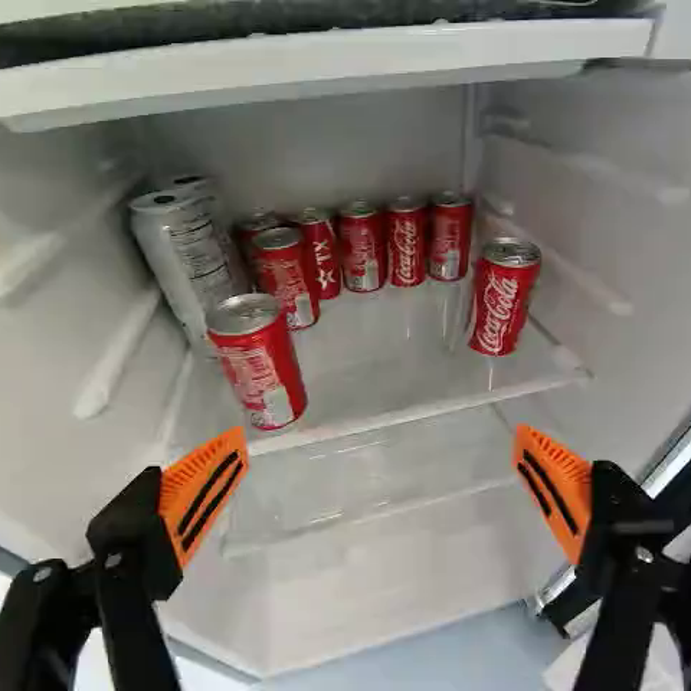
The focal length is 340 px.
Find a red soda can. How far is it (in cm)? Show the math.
Pixel: (282, 262)
Opposite edges: (272, 229), (300, 329)
Span in pixels = sqrt((300 - 272)**2 + (329 - 229)**2) = 104 px
True span ~ 11.1 cm
Distance from the camera = focal length * true span / span in pixels = 340 * 11.1 / 104 = 36.3 cm
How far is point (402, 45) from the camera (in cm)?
15.3
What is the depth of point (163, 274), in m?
0.31
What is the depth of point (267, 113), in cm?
36.2
